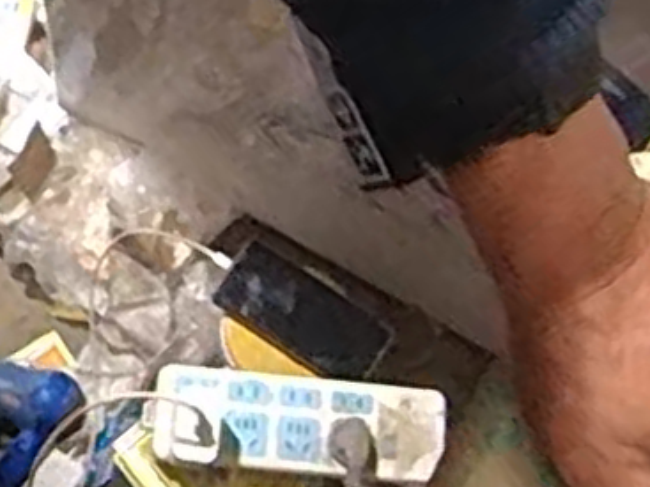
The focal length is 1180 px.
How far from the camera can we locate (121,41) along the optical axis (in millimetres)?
1287

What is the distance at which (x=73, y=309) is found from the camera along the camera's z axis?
4.114ft

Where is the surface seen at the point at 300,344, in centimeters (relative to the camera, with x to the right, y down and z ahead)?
(-2.3, 9.3, 108.7)

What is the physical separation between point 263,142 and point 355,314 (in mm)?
202

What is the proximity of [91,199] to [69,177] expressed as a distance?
0.04 meters

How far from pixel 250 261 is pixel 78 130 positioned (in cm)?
26.9

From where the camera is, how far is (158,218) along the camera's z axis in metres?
1.16

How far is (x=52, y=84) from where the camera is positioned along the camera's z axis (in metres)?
1.27

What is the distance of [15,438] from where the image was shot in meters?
1.18

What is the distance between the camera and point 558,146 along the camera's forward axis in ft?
1.13

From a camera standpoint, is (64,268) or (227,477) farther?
(64,268)

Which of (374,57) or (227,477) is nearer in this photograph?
(374,57)

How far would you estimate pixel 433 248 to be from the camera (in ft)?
3.98

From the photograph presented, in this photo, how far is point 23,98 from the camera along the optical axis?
1255 mm

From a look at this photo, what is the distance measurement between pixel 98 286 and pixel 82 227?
0.208 feet

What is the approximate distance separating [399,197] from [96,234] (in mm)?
329

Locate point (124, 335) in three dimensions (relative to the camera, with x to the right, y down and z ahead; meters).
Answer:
(-0.203, 0.093, 1.187)

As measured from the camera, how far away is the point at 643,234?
14.54 inches

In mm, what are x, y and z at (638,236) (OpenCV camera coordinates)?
(94, -2, 368)

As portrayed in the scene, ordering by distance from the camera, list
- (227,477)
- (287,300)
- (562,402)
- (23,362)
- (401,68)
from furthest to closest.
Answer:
(23,362) > (287,300) > (227,477) > (562,402) > (401,68)

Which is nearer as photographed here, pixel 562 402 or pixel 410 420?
pixel 562 402

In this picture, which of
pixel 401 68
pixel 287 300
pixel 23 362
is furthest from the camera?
pixel 23 362

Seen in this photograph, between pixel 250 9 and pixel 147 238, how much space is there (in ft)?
1.14
